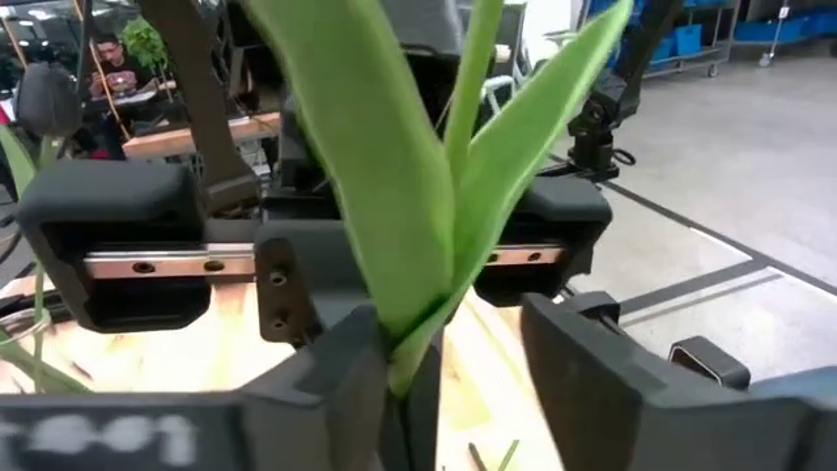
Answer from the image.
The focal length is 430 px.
**Question:** Would you need to slide right to line up with the stem at pixel (412, 326)?
**Answer:** No

